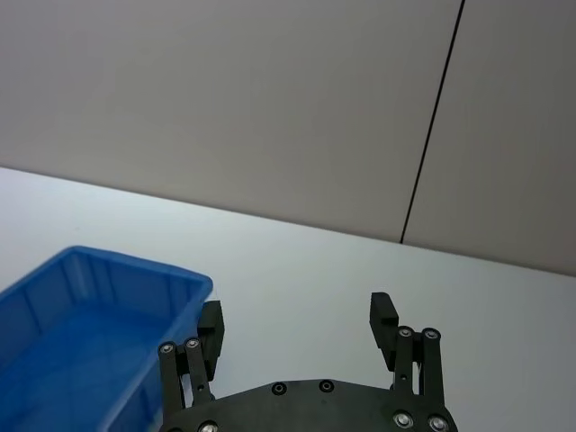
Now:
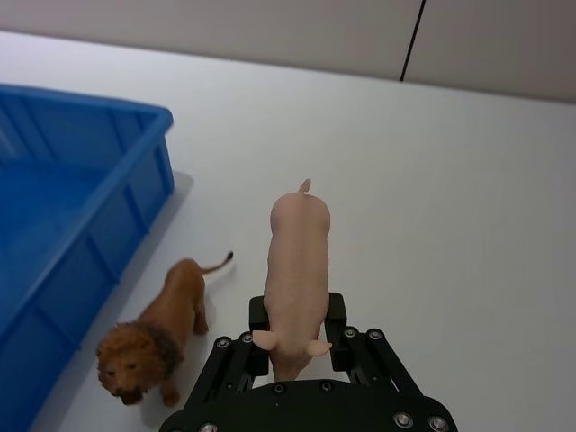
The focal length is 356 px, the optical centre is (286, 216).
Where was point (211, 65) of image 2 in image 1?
[244, 221]
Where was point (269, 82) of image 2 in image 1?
[290, 239]
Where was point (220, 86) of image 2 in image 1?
[251, 241]
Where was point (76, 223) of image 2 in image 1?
[138, 377]
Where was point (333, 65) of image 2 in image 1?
[344, 225]
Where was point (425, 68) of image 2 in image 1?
[424, 233]
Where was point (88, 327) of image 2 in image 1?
out of view
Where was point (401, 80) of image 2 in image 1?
[401, 242]
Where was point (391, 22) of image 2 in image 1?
[390, 198]
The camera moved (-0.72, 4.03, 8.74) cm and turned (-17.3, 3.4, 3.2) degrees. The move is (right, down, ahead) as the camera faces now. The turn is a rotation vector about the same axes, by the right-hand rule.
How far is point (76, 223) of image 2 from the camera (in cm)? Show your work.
Same point in image 1: (138, 377)
Lens distortion: small
Corrected for the turn = (138, 377) rotated by (17.3, -3.4, -3.2) degrees = (132, 270)
Shift in x = 132 - 76 = 56 px
Pixels from centre = 132 - 286 = -154 px
Depth = (focal length * move right - pixels from centre * move ahead) / shift = (356 * (-0.72) - (-154) * 8.74) / 56 = (-256.32 - (-1345.96)) / 56 = 1089.64 / 56 = 19.5 cm
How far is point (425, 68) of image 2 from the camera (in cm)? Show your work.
Same point in image 1: (424, 233)
Lens distortion: small
Corrected for the turn = (424, 233) rotated by (17.3, -3.4, -3.2) degrees = (402, 117)
Shift in y = 117 - 68 = 49 px
Pixels from centre = 117 - 216 = -99 px
Depth = (focal length * move down - pixels from centre * move ahead) / shift = (356 * 4.03 - (-99) * 8.74) / 49 = (1434.68 - (-865.26)) / 49 = 2299.94 / 49 = 46.9 cm
